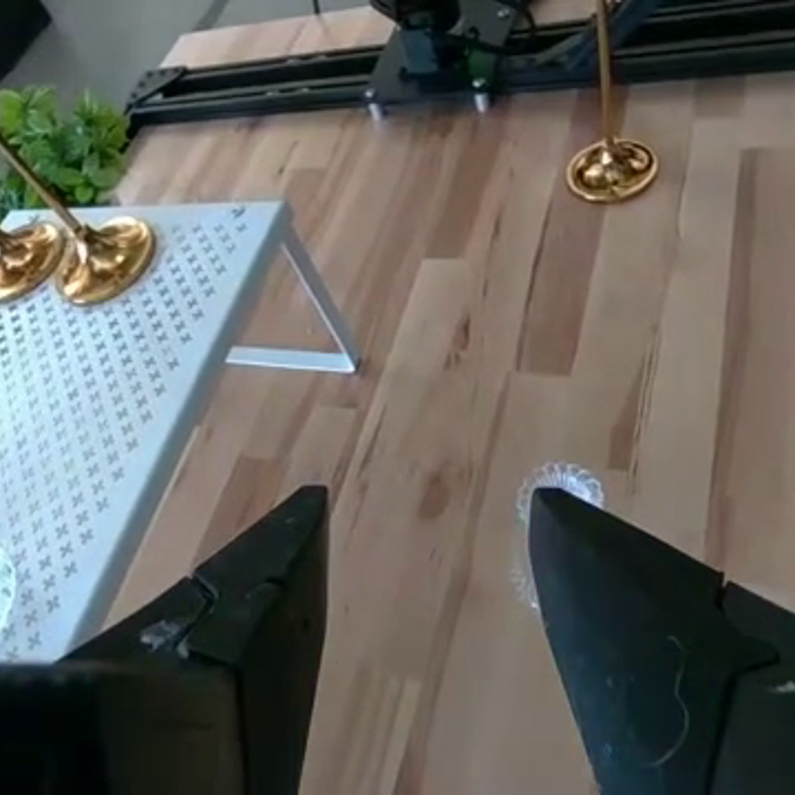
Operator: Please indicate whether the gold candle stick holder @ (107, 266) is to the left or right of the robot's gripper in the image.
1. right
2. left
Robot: 2. left
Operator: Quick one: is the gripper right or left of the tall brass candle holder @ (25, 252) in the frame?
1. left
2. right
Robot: 2. right
